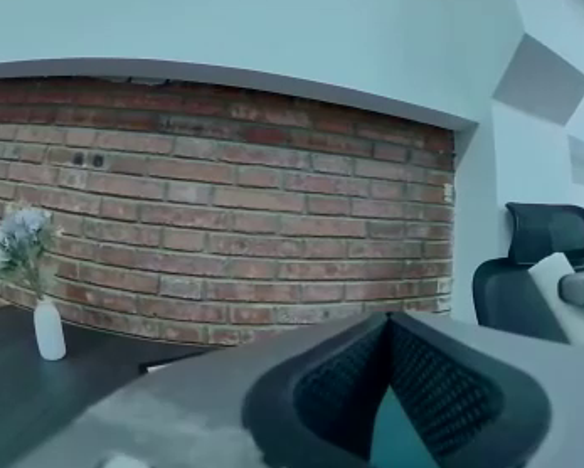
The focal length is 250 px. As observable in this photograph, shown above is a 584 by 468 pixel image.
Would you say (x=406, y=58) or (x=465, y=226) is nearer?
(x=406, y=58)

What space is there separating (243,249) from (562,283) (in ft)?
2.10

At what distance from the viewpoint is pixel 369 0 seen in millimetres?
511

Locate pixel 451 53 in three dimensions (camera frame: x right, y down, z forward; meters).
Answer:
(0.451, -0.541, 0.528)

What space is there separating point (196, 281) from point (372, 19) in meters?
0.84

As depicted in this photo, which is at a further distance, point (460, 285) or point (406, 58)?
point (460, 285)

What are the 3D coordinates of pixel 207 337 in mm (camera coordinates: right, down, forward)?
(-224, 269, 688)

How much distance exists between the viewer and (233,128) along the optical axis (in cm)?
65.7

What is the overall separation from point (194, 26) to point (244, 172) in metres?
0.39

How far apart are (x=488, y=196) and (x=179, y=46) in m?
0.88

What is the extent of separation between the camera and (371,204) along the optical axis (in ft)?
2.24

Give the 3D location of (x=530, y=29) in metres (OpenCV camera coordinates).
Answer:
(0.589, -0.526, 0.322)

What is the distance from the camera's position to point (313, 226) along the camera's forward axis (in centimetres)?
68.0

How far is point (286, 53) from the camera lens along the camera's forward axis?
0.52 metres

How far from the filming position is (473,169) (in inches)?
23.35

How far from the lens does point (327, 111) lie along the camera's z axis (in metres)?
0.66

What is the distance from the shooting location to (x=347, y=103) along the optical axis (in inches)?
23.68

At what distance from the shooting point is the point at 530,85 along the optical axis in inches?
16.87

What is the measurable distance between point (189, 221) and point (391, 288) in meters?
0.57

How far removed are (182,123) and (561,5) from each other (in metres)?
1.33
